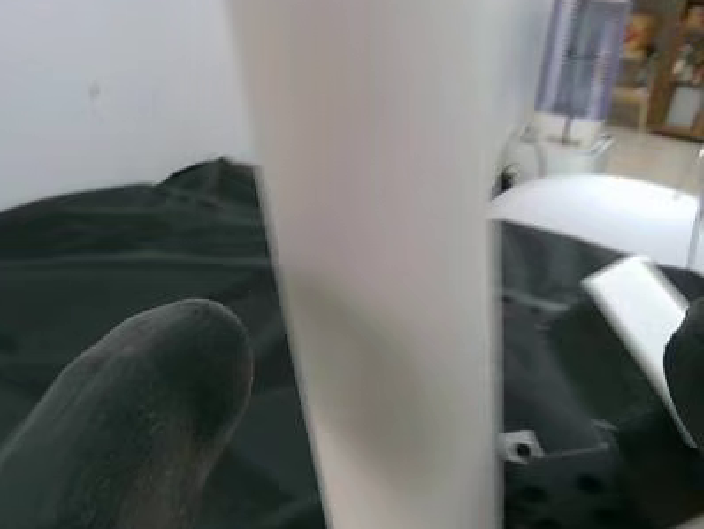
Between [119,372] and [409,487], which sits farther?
[409,487]

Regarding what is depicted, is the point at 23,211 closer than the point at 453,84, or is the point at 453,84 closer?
the point at 453,84

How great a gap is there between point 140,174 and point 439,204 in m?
0.674

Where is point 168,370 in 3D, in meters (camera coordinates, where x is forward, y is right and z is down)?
(0.078, -0.020, 0.012)

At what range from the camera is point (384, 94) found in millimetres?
98

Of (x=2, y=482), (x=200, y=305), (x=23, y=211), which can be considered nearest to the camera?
(x=2, y=482)

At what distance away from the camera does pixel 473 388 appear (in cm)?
12.7

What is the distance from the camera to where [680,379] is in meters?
0.095

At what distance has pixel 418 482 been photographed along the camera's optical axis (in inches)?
5.16

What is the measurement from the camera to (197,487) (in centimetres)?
8.1

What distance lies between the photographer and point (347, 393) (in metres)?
0.123

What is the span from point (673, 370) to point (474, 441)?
0.150ft

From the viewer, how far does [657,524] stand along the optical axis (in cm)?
14.8

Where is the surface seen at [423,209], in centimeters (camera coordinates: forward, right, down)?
(10.6, 1.1, -0.8)

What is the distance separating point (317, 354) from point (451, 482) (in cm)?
3.8

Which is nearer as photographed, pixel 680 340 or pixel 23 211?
pixel 680 340

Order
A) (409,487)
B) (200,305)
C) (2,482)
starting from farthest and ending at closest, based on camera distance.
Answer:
(409,487)
(200,305)
(2,482)

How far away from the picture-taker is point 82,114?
65.6 cm

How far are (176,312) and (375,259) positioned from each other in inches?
1.27

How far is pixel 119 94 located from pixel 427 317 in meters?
0.635

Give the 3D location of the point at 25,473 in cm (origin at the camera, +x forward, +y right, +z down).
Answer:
(6.2, -2.8, 1.8)

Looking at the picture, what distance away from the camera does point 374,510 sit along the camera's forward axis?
13.6 cm
